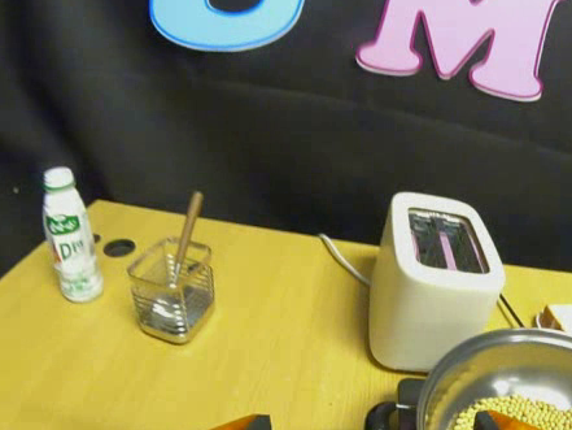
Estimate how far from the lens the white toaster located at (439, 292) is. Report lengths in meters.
0.377 meters.
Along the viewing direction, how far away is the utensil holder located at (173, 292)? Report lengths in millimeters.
468 millimeters.
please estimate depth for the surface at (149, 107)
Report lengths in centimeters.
78.3 centimeters.
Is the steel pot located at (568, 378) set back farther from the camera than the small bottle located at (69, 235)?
No.
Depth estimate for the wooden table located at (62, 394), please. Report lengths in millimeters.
393 millimeters.
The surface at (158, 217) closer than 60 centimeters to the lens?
No.
